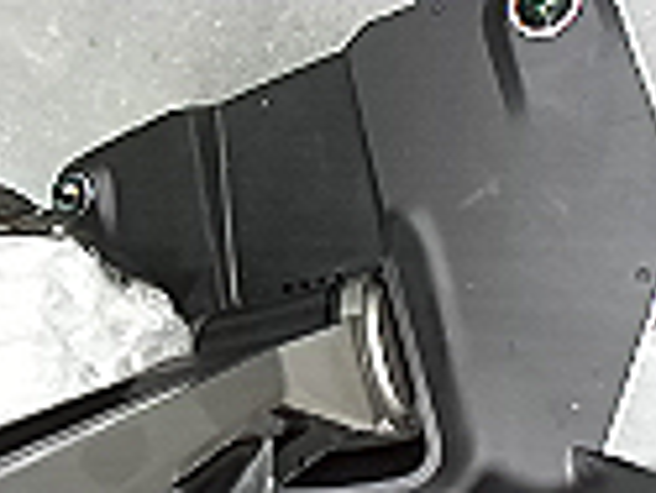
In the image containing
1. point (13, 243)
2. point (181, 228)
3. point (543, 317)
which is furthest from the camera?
point (181, 228)

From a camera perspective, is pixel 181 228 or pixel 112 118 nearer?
pixel 181 228

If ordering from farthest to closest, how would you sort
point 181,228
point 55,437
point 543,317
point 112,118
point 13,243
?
point 112,118 → point 181,228 → point 543,317 → point 13,243 → point 55,437

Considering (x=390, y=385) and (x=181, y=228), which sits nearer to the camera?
(x=390, y=385)

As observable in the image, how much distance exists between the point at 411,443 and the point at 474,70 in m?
0.317

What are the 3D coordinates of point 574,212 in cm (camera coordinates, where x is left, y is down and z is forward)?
(-18.8, -2.6, 35.2)

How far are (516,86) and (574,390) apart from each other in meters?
0.242

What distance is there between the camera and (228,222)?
533 millimetres

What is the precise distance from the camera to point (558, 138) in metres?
0.362

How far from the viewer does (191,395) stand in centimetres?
20.0

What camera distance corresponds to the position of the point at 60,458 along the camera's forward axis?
0.512 feet

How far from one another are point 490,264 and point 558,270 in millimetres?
50

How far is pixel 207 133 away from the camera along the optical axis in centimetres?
55.3

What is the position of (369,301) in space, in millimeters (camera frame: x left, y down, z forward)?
(-30, 39, 333)

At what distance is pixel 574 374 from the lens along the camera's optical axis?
33.8cm

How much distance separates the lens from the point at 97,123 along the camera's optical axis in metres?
0.934

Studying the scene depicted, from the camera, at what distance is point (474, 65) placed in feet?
1.302

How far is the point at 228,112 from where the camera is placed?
0.561 metres

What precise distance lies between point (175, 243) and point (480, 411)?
0.358 m

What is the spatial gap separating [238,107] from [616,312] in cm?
43.8

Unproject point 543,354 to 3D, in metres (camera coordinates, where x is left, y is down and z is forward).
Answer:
(-0.162, 0.081, 0.348)

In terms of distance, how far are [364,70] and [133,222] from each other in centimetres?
31.2

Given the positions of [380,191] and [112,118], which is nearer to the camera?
[380,191]
